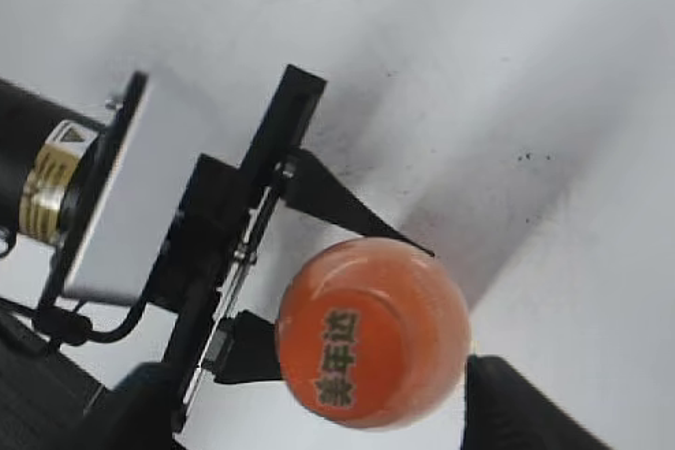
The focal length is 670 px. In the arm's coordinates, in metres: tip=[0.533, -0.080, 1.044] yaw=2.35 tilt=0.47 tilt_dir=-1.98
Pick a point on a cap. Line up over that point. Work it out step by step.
Cap: pixel (364, 337)
Where the gripper would land: (345, 381)
Gap right in the picture ≈ 0.005 m
Gap up in the picture ≈ 0.011 m
Picture right, in the arm's axes = (cos(yaw), sin(yaw)) = (cos(2.35), sin(2.35)) = (-0.703, 0.711)
Picture up, in the arm's axes = (-sin(yaw), cos(yaw)) = (-0.711, -0.703)
Move = gap right × picture right + gap up × picture up = 0.005 × (-0.703, 0.711) + 0.011 × (-0.711, -0.703) = (-0.011, -0.004) m
Target = tip + move = (0.533, -0.080) + (-0.011, -0.004) = (0.522, -0.084) m
Distance to move = √((-0.011)² + (-0.004)²) = 0.012 m
Already lined up (within 0.02 m)? 0.012 < 0.02, so yes
